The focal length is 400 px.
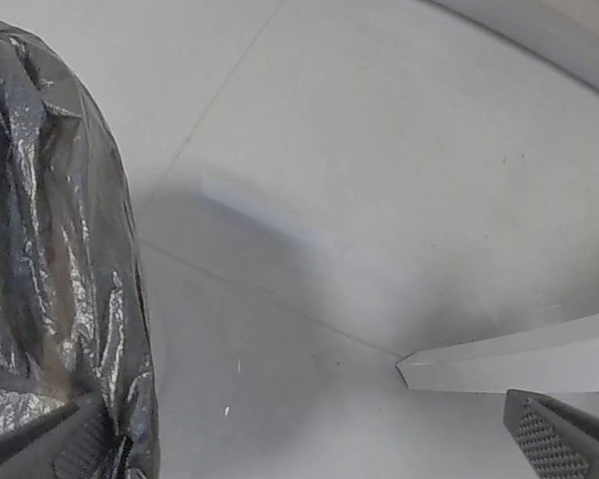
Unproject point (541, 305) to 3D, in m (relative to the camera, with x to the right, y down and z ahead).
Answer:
(0.249, 0.072, 0.378)

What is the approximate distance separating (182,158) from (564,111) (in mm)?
490

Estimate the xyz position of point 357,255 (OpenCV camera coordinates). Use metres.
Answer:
(0.054, 0.015, 0.373)

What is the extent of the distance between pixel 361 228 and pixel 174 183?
0.604 feet

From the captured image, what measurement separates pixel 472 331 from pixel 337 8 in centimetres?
41.8

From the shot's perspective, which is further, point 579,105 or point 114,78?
point 579,105

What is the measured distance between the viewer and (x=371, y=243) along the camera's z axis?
14.90 inches

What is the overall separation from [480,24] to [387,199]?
1.096ft

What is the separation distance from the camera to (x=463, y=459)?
32.6cm

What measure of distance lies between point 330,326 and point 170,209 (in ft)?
0.590

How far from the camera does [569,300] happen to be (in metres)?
0.383

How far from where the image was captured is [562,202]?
1.374 feet

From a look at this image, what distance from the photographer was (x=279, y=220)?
375mm

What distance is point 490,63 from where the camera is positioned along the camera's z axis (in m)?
0.474

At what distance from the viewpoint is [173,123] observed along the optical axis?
391 millimetres

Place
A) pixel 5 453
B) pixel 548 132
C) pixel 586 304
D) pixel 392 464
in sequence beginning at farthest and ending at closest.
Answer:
pixel 548 132
pixel 586 304
pixel 392 464
pixel 5 453

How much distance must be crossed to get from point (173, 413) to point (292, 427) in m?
0.099

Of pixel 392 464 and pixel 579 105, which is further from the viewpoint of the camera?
pixel 579 105

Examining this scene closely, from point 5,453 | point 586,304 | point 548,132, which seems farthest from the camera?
point 548,132

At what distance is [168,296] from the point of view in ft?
1.120

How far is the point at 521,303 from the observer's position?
37.6 cm

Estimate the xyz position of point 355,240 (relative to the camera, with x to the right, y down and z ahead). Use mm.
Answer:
(53, 1, 378)

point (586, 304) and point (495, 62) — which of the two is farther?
point (495, 62)
